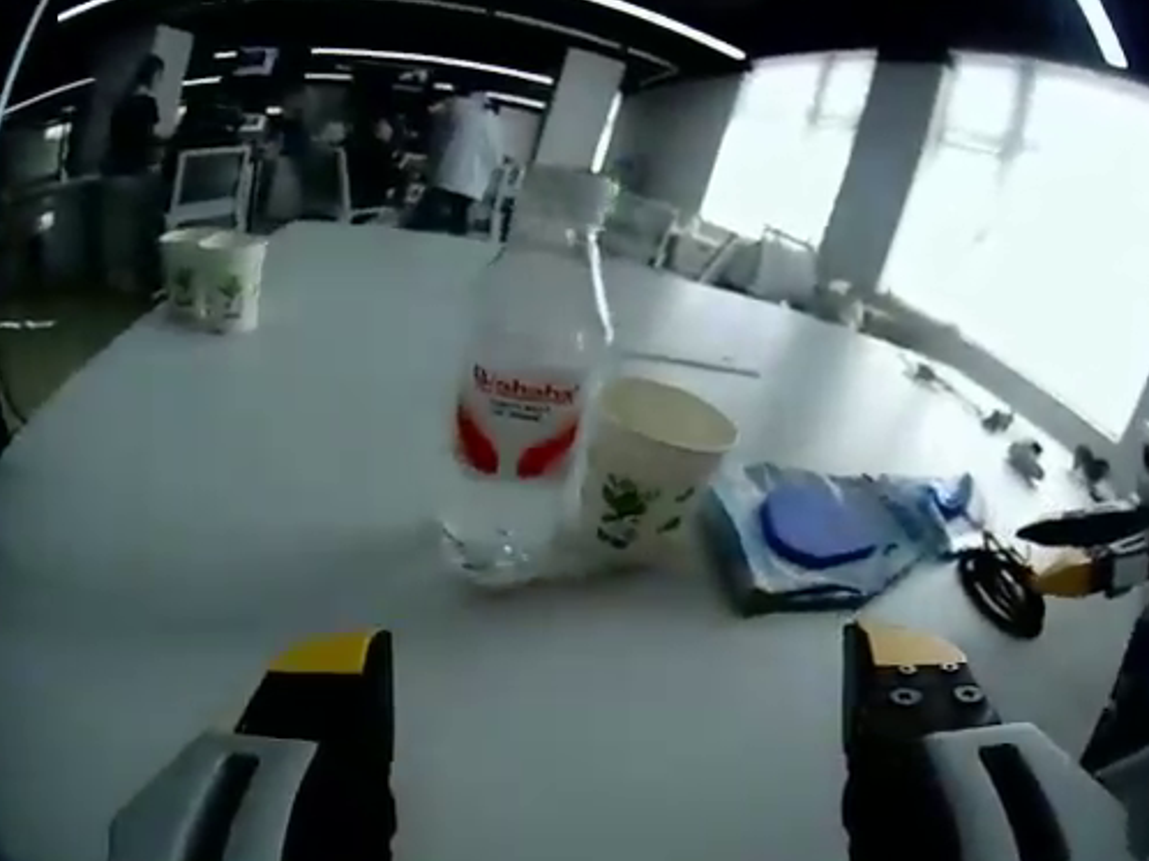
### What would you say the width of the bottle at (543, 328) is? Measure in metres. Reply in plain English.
For the bottle at (543, 328), the width is 0.046 m.

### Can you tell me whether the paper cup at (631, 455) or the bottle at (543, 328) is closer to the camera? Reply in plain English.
In this photo, of the paper cup at (631, 455) and the bottle at (543, 328), the one closer to the camera is the bottle.

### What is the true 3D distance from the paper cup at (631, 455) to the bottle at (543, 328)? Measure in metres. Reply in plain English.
In the real scene, the paper cup at (631, 455) and the bottle at (543, 328) are separated by 0.076 m, point to point.

